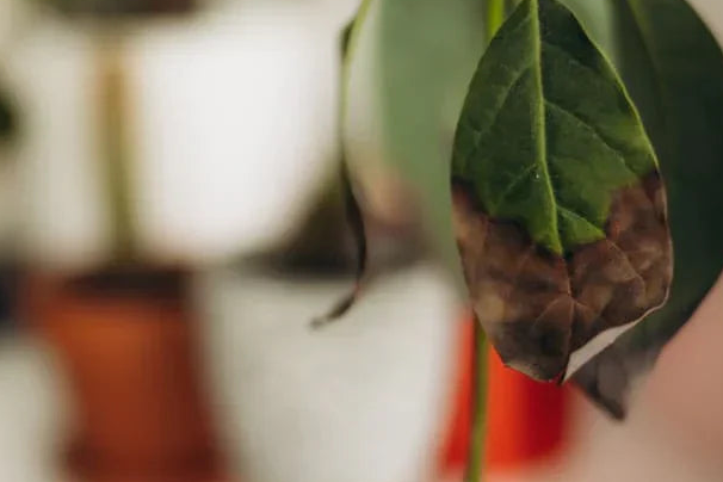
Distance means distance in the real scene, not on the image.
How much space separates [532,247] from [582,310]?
2 cm

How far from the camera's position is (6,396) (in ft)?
2.76

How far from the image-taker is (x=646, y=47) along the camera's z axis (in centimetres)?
39

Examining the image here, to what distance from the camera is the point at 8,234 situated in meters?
1.08

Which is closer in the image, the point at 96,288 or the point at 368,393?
the point at 368,393

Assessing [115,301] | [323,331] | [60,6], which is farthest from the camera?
[60,6]

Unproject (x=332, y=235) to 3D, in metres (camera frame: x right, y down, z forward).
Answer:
(-0.02, 0.00, 0.67)

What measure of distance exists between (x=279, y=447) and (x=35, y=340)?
333mm

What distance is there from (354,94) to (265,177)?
0.47 ft

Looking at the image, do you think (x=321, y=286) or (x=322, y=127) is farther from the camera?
(x=322, y=127)

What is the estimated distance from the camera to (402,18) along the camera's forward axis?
19.5 inches

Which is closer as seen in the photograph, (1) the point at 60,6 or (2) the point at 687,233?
(2) the point at 687,233

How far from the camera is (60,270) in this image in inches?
29.7

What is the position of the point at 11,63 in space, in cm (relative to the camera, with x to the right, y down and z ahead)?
(-21, -11, 76)

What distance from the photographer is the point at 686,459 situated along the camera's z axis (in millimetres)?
722

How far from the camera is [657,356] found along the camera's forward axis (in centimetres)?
37

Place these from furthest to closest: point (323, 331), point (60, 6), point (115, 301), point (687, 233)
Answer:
point (60, 6) > point (115, 301) > point (323, 331) > point (687, 233)

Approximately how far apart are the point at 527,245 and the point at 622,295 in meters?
0.02

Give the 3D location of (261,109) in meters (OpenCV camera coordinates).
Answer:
(-0.06, -0.08, 0.74)

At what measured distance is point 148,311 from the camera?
2.27 feet

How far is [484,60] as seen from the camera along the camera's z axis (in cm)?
31

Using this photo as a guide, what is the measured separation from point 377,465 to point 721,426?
7.4 inches

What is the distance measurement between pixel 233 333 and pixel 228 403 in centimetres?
4
